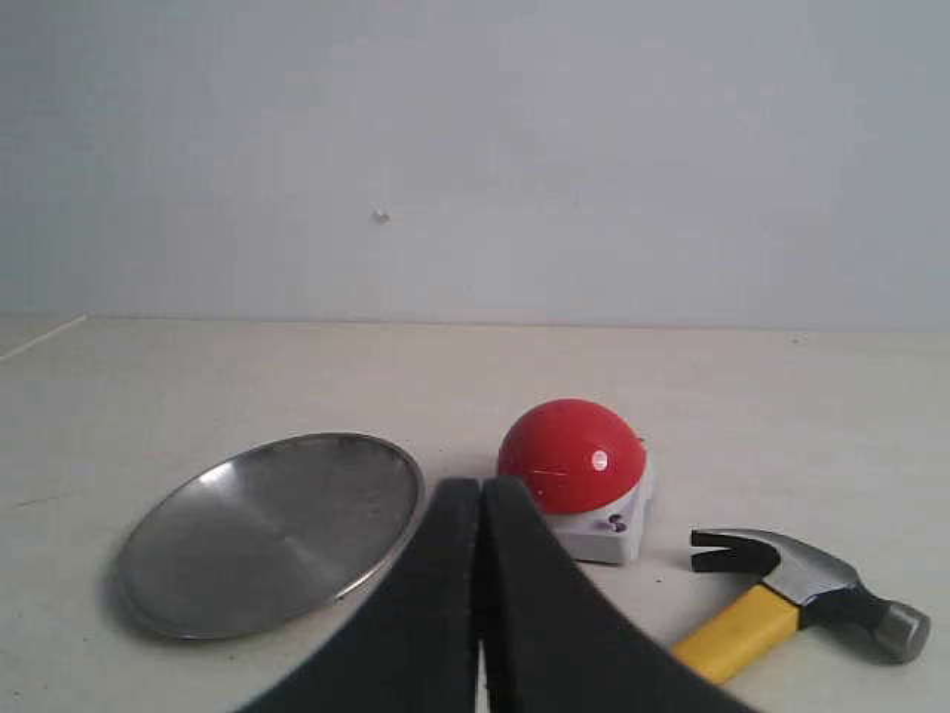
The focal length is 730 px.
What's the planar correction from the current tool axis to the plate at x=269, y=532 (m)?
Left: 0.132 meters / down: 0.221 meters.
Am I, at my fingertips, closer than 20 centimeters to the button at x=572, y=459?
Nope.
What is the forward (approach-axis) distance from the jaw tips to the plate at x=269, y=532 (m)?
0.307 meters.
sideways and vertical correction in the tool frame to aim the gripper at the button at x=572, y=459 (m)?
Right: 0.057 meters / down: 0.137 meters.
